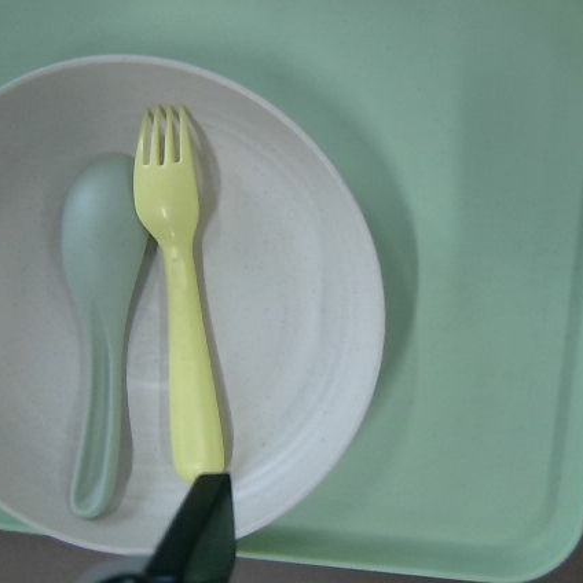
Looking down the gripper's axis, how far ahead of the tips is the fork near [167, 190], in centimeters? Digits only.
10.2
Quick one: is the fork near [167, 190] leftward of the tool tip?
Yes.
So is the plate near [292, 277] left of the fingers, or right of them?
left
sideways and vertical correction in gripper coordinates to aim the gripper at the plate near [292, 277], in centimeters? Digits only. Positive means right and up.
(-4.9, 3.6)
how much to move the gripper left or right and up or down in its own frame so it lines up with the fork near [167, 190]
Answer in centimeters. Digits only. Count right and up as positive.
(-9.6, 7.3)
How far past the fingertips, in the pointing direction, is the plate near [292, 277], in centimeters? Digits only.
11.7
